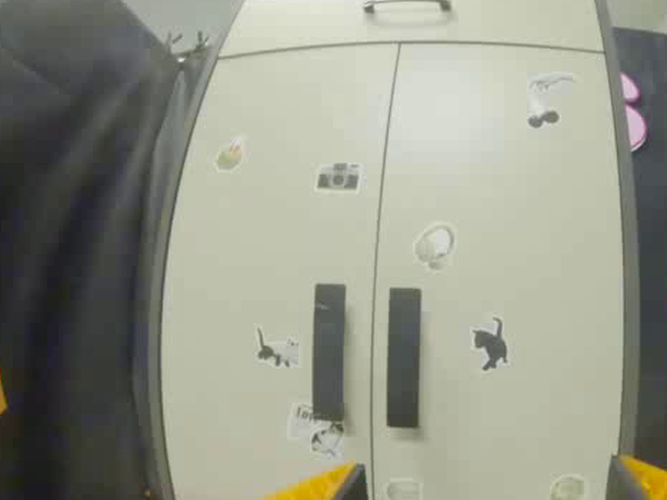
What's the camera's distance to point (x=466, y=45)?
Its depth is about 500 mm.
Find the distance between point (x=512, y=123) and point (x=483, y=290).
About 211 mm, straight-line.
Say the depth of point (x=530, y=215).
That's 420 mm.
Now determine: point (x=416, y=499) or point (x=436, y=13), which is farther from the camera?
Looks like point (x=436, y=13).
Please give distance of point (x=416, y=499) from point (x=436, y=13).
My estimate is 663 mm.
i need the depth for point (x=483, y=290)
It's 417 mm away.
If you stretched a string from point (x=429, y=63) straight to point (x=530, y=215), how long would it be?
250 mm
